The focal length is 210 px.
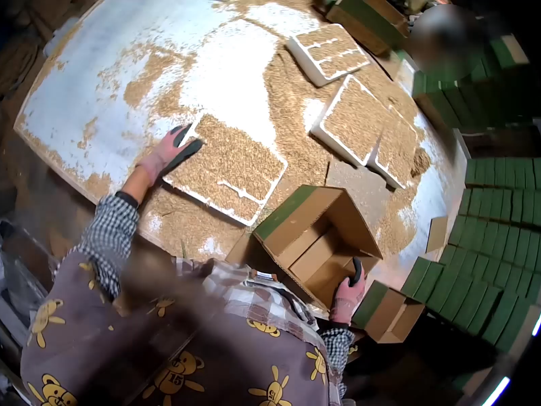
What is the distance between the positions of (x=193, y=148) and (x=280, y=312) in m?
0.346

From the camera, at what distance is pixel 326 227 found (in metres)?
0.587

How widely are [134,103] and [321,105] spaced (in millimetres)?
552

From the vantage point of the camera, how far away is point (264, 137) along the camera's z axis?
546mm

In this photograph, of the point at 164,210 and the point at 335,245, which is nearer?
the point at 164,210

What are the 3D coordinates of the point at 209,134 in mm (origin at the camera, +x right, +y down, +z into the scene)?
(-129, -148, 418)

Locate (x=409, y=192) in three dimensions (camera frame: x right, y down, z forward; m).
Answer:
(0.570, -0.044, 0.710)

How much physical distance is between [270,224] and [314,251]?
18.3cm

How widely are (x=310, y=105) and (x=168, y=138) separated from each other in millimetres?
412

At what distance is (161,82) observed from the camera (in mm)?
449

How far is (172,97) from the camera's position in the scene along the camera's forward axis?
1.516ft

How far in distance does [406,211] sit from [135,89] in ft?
3.415

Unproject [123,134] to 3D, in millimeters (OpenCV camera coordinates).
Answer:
(-393, -188, 434)

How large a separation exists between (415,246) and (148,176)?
102.2cm

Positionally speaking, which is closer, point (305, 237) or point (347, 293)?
point (347, 293)

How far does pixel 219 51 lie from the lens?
1.579ft

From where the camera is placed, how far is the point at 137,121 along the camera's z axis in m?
0.444

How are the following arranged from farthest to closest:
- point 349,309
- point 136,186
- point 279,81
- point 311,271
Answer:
point 311,271 > point 279,81 > point 349,309 > point 136,186

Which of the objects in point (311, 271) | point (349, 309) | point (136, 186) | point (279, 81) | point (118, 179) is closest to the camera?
point (136, 186)

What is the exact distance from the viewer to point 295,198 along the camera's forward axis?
1.676 feet

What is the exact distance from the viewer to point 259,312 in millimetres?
208

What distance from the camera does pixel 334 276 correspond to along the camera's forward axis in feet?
1.798

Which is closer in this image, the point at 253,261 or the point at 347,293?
the point at 347,293
